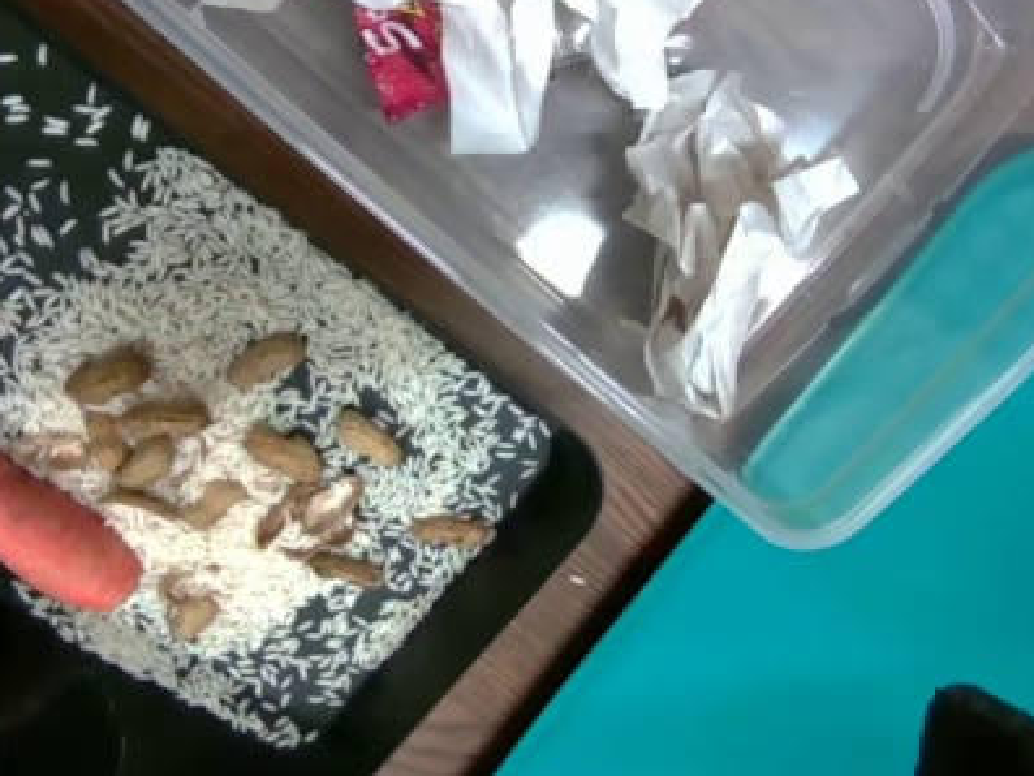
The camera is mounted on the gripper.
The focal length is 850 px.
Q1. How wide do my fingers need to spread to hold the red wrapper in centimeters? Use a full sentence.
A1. The red wrapper measures 2.0cm across.

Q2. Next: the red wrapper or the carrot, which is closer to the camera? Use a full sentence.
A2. Between the red wrapper and the carrot, the one closer to the camera is the red wrapper.

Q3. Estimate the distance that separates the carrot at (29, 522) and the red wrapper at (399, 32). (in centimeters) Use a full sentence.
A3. The 3D distance between the carrot at (29, 522) and the red wrapper at (399, 32) comes to 18.9cm.

